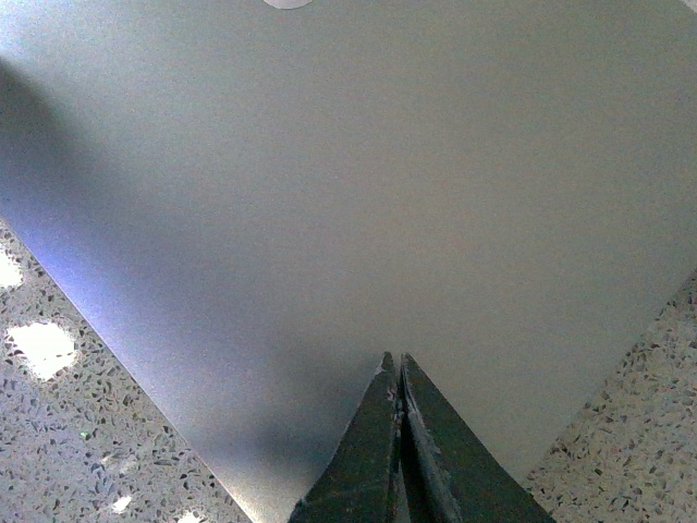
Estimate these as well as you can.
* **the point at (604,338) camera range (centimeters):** 13.6
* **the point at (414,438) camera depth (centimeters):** 7.9
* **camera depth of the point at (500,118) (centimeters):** 13.7
